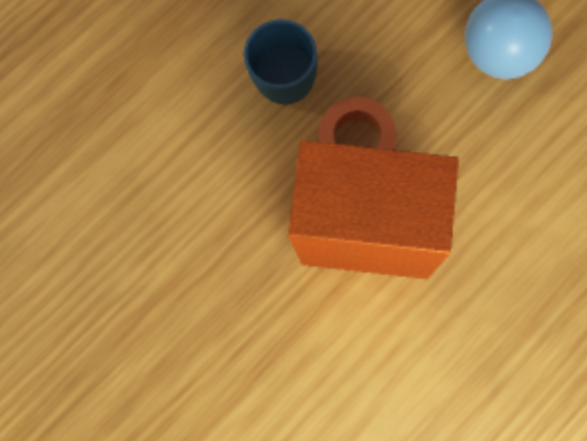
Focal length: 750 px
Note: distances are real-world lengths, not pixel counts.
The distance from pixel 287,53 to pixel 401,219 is 19 cm.
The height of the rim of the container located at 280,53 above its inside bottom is 3 cm.
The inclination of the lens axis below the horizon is 78 deg.
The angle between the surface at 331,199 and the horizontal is 0 deg.
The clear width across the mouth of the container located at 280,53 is 4 cm.
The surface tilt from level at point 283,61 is 0 deg.
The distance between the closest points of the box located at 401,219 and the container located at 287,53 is 6 cm.
